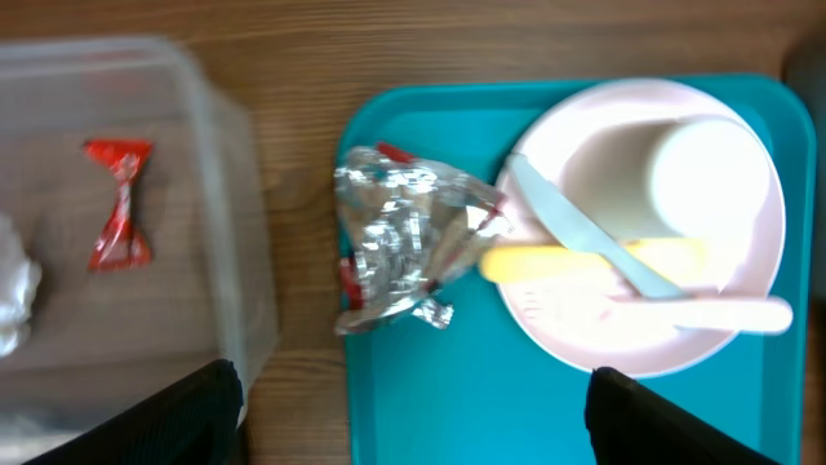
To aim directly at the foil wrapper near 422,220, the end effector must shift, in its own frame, down.
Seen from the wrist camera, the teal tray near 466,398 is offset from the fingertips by 3.7cm to the right.
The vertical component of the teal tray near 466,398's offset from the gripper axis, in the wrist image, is 15.9cm down.
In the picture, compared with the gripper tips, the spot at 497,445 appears lower.
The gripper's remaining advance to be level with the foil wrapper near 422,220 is 15.3cm.
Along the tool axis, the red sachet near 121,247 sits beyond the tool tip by 17.5cm.
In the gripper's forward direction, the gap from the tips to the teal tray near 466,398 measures 14.0cm.
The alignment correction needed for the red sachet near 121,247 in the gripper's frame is 19.5cm to the left and 5.9cm down.
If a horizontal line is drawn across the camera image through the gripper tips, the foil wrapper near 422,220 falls above it.
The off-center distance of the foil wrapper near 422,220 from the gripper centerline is 0.5cm to the right.
